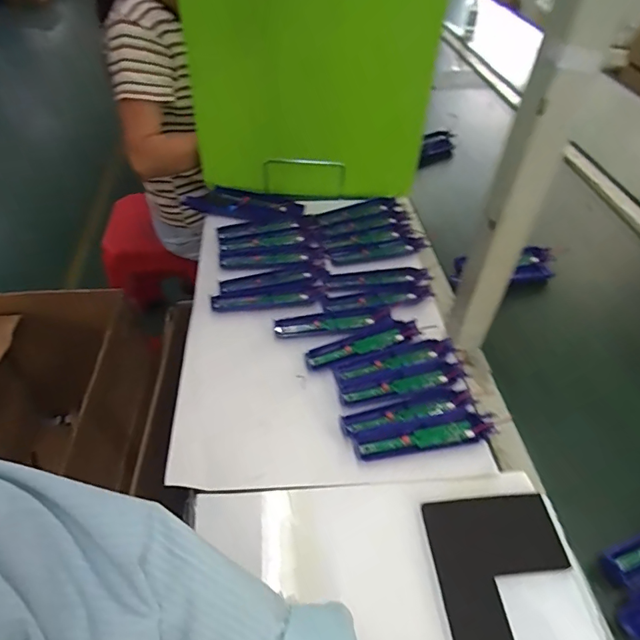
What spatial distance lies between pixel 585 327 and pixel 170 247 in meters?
0.940

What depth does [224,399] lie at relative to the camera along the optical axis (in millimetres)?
559

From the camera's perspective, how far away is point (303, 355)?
612mm

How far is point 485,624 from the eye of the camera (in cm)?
42.7

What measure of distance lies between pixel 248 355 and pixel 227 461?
15.2 cm

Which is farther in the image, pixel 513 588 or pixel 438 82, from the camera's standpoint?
pixel 438 82

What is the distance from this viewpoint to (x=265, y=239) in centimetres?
78.1

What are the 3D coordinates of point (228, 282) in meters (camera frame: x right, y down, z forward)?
(-0.141, -0.058, 0.695)

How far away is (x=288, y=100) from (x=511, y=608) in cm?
77.4

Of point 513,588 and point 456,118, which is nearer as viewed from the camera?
point 513,588

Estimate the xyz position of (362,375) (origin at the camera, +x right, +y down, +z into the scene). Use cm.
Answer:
(5.5, 7.2, 59.3)

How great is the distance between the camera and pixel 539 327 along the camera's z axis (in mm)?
780

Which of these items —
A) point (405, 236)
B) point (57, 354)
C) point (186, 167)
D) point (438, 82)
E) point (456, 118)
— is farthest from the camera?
point (438, 82)

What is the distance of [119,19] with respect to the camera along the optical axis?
2.644 ft

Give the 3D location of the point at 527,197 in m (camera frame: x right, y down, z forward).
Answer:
(0.217, -0.128, 0.478)

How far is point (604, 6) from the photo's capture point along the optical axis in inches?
14.16

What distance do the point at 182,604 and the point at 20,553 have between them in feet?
0.317

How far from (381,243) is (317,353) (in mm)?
284

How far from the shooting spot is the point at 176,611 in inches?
10.59

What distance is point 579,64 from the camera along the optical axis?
38.7 cm

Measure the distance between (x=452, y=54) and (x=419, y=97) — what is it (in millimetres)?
1007

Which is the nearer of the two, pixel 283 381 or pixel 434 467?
pixel 434 467

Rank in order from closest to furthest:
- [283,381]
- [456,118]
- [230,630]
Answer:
[230,630] → [283,381] → [456,118]
